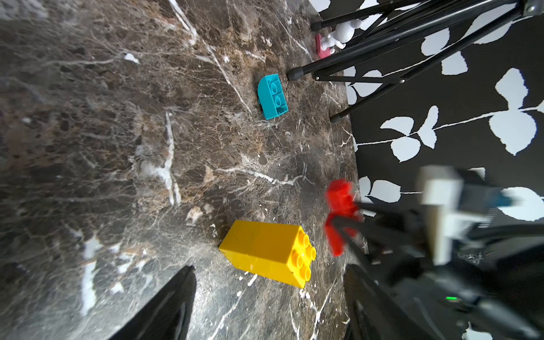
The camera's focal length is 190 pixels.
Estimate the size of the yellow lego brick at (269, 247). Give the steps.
Real span ≈ 8.2 cm
Edge pixels: (227, 234), (312, 260)
Apparent span = √((312 − 227)² + (260 − 234)²) = 89 px
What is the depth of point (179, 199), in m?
0.16
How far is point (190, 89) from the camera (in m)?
0.17
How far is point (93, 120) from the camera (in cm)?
11.8
